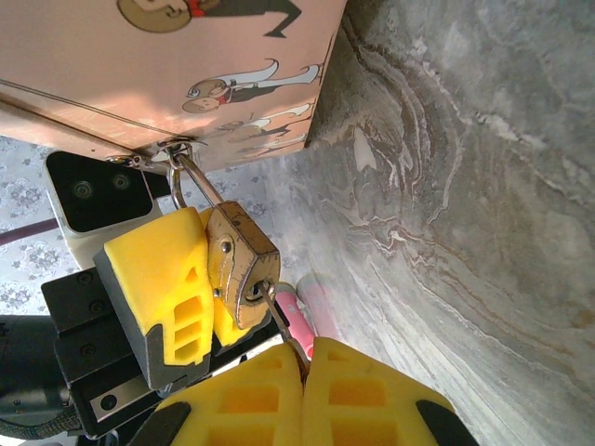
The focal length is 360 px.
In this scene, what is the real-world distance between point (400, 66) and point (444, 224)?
0.150ft

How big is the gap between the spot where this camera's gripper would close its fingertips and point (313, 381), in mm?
24

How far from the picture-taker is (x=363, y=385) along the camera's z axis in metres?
0.071

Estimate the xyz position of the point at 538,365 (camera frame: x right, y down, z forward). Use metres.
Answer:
(0.050, 0.030, 0.075)

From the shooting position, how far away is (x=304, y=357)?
3.22 inches

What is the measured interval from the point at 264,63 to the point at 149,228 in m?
0.063

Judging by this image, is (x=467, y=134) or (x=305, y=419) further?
(x=467, y=134)

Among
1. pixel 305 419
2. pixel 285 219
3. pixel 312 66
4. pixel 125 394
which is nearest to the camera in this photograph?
pixel 305 419

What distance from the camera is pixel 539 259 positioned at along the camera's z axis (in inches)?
2.69

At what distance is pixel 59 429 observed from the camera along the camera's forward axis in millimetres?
216

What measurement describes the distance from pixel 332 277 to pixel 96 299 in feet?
0.502

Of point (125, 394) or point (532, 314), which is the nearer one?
point (532, 314)

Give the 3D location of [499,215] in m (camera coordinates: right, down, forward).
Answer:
(0.042, -0.002, 0.076)

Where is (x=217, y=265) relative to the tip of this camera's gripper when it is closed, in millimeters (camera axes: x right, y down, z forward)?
(-25, -23, 15)

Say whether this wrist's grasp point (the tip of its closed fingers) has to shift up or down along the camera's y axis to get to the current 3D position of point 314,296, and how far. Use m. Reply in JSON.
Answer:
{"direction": "down", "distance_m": 0.041}

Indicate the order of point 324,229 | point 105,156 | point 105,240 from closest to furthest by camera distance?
point 105,156
point 105,240
point 324,229

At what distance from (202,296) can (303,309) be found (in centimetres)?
38.9

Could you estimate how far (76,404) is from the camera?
0.480 feet

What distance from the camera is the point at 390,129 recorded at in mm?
117

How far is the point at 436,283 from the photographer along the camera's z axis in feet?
0.363

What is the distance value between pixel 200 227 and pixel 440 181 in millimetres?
71

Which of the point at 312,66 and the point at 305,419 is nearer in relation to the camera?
the point at 305,419

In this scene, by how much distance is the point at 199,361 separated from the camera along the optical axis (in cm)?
14.6

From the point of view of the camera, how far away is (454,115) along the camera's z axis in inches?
3.27

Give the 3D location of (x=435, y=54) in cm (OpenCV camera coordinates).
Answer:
(3.2, -3.9, 8.4)

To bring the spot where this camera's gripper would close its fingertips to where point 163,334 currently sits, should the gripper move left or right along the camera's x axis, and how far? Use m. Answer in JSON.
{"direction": "left", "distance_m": 0.046}

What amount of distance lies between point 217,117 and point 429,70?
6.6cm
